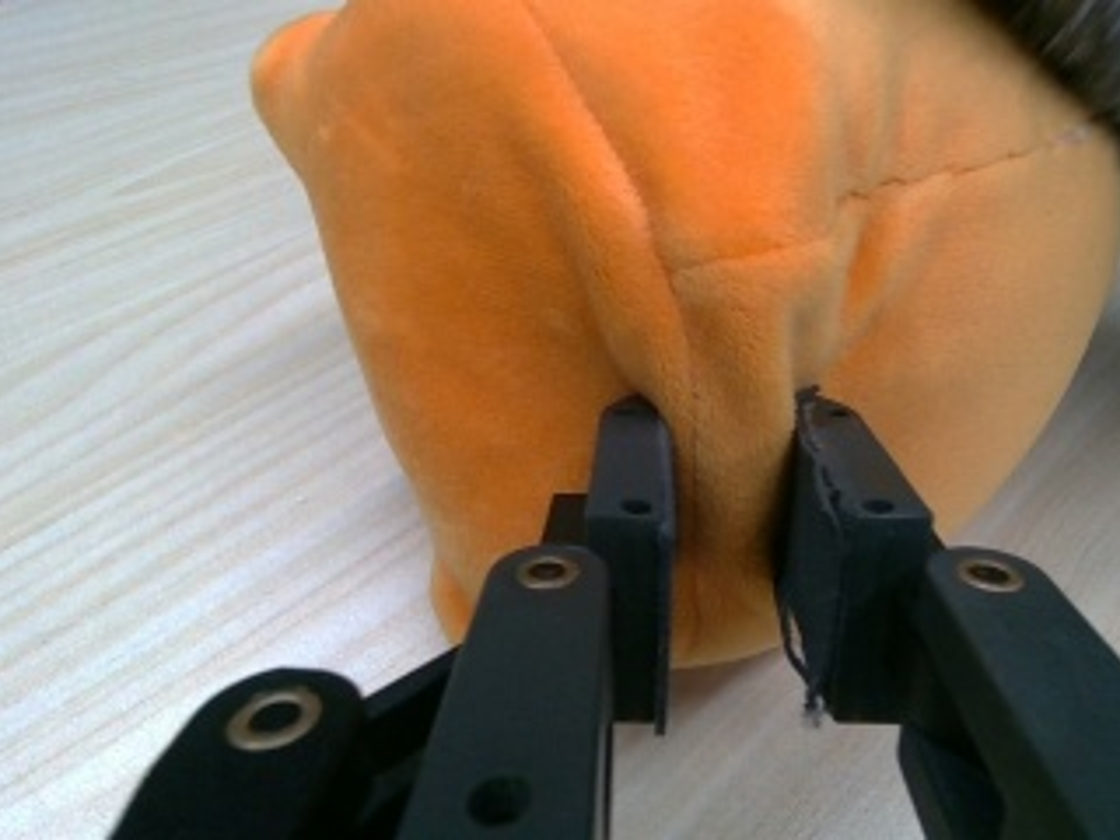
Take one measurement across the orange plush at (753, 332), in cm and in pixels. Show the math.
True size ≈ 10.9 cm
Edge pixels: (351, 332), (1090, 332)
Apparent size = 1090 - 351 = 739 px
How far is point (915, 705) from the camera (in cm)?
7.4
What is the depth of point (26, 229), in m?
0.216
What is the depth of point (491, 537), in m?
0.104
